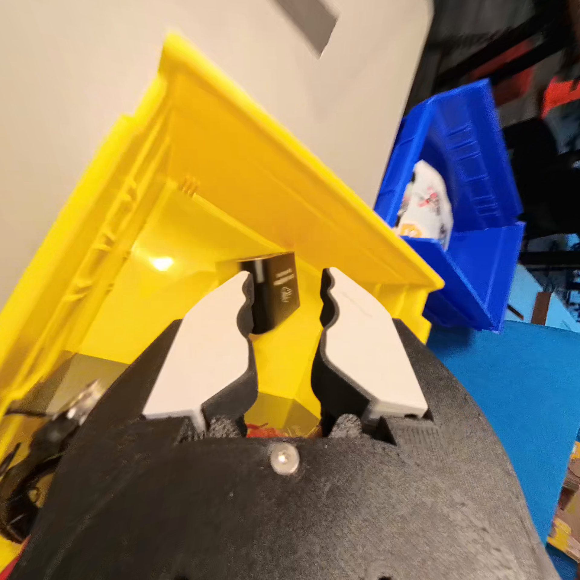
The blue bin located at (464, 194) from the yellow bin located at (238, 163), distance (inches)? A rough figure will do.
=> ~17 in
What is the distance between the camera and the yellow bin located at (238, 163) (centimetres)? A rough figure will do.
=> ~13 cm
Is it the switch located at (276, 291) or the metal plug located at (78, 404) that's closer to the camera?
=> the metal plug
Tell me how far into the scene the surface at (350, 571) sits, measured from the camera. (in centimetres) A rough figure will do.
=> ~4 cm
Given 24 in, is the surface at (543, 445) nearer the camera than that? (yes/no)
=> yes
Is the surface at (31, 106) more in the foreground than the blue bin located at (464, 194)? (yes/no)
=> yes
